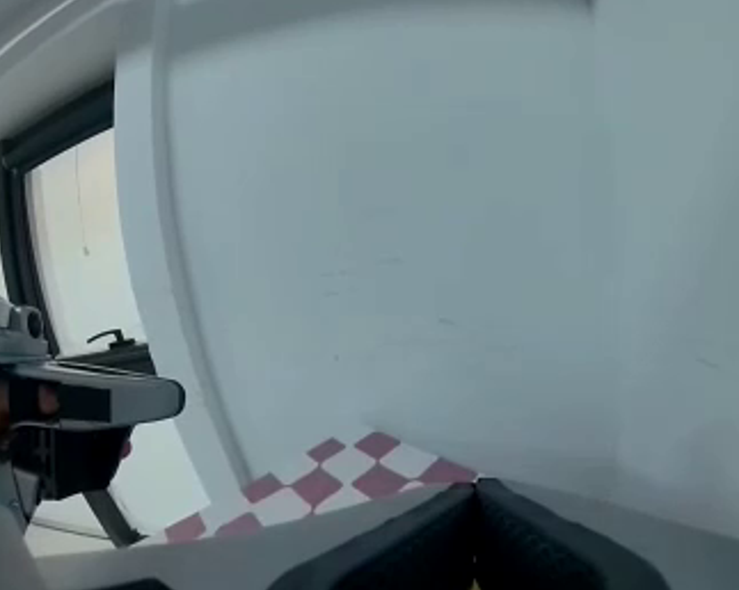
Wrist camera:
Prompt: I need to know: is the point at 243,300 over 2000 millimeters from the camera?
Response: No

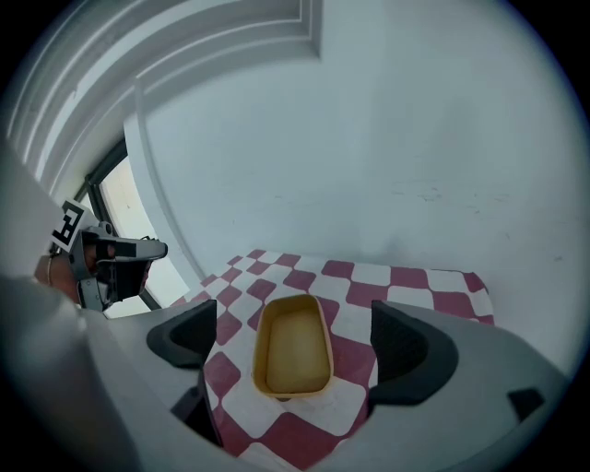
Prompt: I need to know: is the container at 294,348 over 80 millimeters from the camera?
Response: Yes

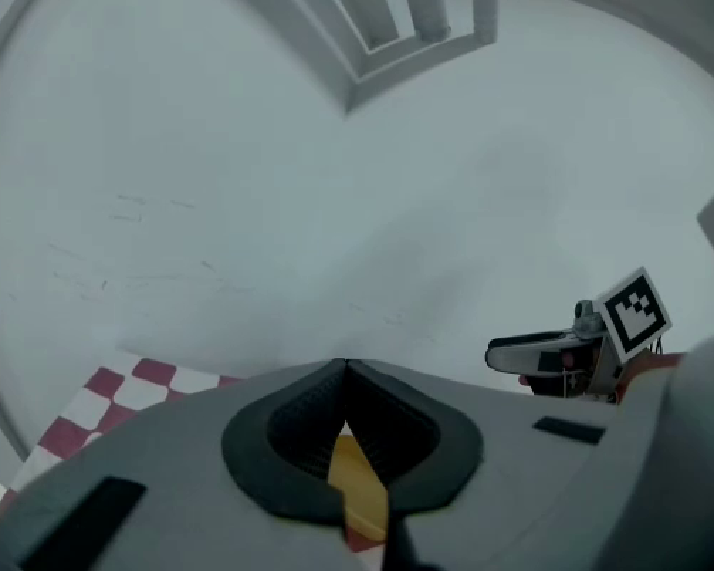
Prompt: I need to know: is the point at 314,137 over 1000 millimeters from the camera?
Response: No

